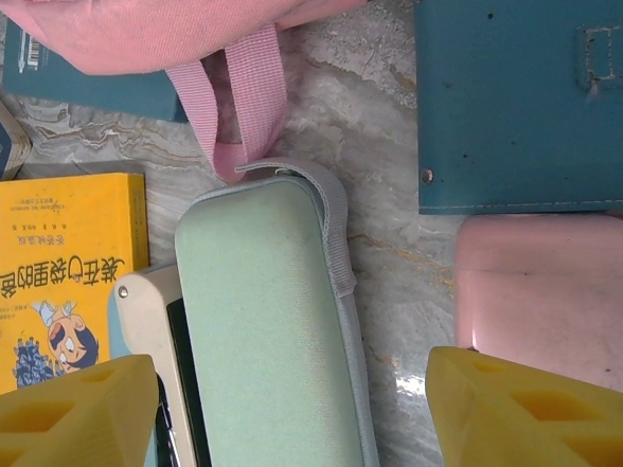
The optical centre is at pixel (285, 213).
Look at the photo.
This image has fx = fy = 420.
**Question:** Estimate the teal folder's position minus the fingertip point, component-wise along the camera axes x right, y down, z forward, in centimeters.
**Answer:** (8.3, -8.5, 5.5)

